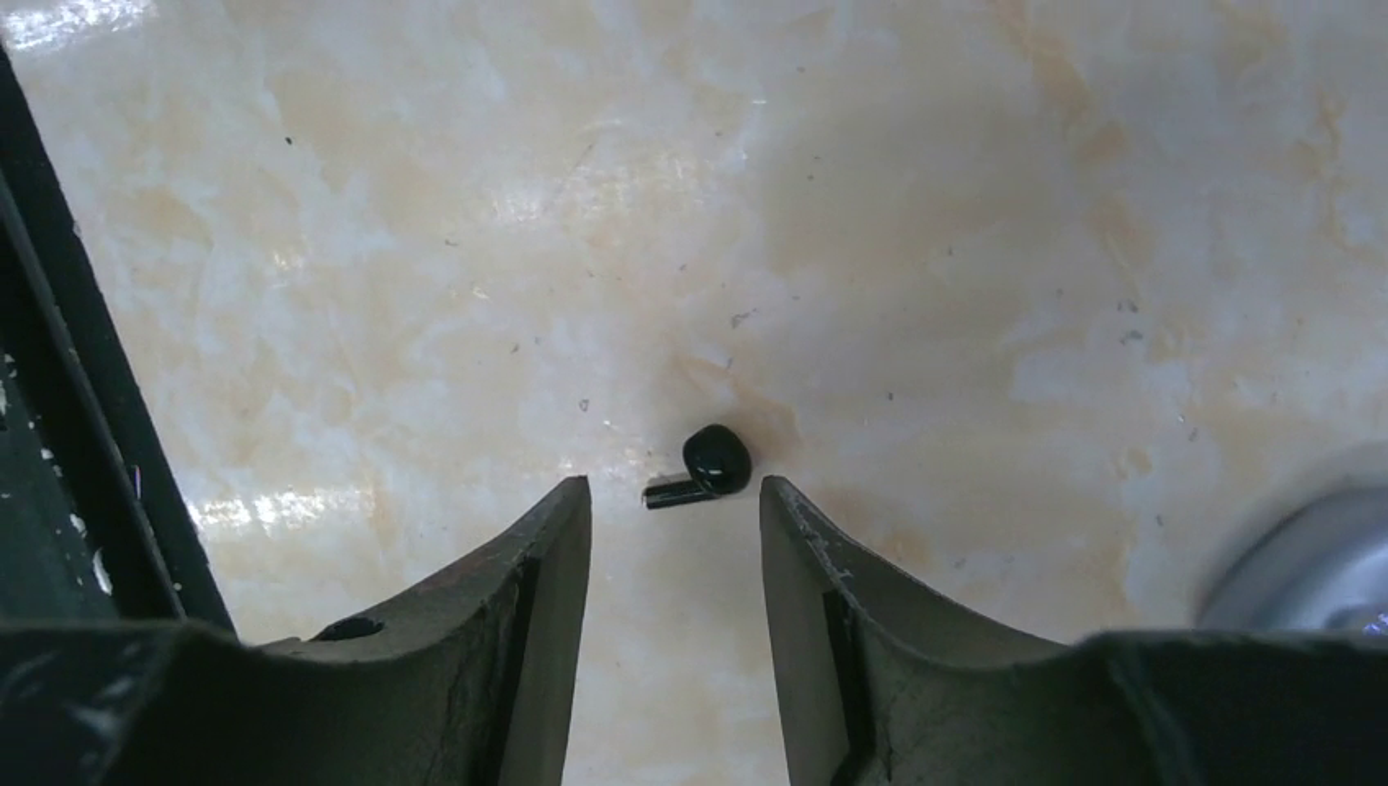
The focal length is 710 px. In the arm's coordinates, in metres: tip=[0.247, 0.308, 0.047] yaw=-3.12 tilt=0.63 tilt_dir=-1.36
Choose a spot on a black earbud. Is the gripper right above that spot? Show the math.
Black earbud: at (716, 451)
Going straight down, the gripper lands at: (693, 452)
Error right in the picture ≈ 0.006 m
Error up in the picture ≈ 0.001 m
Picture right, in the arm's axes = (cos(yaw), sin(yaw)) = (cos(-3.12), sin(-3.12)) = (-1.000, -0.022)
Picture up, in the arm's axes = (-sin(yaw), cos(yaw)) = (0.022, -1.000)
Move = error right × picture right + error up × picture up = 0.006 × (-1.000, -0.022) + 0.001 × (0.022, -1.000) = (-0.006, -0.001) m
Goal = tip + move = (0.247, 0.308) + (-0.006, -0.001) = (0.241, 0.307) m
Distance to move = √((-0.006)² + (-0.001)²) = 0.006 m
Lined up (within 0.02 m)? 0.006 < 0.02, so yes
